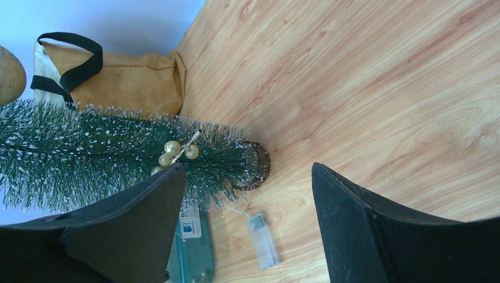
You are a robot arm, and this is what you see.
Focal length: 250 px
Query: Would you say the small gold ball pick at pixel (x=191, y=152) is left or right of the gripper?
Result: left
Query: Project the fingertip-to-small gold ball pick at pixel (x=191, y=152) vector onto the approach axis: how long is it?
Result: approximately 6.1 cm
